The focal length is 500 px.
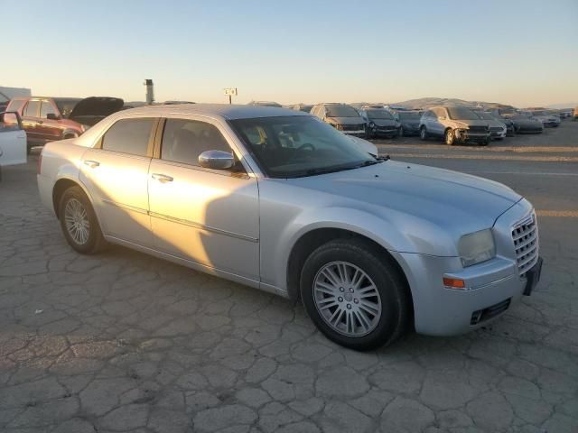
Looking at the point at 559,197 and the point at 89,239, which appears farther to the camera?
the point at 559,197

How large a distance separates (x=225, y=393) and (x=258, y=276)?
105 centimetres

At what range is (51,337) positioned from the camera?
11.4 ft

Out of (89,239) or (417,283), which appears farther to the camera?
(89,239)

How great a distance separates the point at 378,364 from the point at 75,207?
3.55m

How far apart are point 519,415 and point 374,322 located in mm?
949

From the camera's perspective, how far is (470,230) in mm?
2992

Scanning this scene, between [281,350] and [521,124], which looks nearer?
[281,350]

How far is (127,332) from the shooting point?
3.57 m

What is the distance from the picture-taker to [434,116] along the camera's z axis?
21688mm

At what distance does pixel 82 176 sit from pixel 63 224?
760mm

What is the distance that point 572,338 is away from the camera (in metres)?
3.47

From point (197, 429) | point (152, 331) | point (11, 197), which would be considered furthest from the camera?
point (11, 197)

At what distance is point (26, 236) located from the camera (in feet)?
19.4

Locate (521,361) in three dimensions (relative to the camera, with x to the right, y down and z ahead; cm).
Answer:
(149, 93, 320)

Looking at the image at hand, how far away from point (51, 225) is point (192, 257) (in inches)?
130

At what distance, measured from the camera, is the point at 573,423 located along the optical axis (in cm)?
258

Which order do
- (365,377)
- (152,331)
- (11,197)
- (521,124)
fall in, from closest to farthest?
1. (365,377)
2. (152,331)
3. (11,197)
4. (521,124)

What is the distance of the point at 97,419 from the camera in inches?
103

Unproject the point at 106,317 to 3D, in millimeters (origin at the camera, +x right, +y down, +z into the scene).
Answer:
(-1398, 777, 3803)

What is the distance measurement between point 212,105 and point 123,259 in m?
1.85

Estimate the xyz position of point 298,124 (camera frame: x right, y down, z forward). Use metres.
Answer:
(0.09, -0.84, 4.54)

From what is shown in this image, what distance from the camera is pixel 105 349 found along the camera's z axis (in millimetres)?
3324
